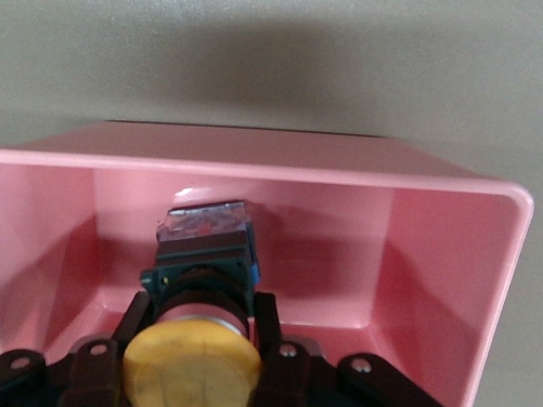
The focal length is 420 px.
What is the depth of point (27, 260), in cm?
13.2
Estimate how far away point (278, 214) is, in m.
0.185
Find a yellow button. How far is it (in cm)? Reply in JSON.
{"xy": [190, 369], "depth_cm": 10.8}
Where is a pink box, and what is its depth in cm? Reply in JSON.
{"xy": [389, 245], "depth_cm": 18.3}
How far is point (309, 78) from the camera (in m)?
0.168
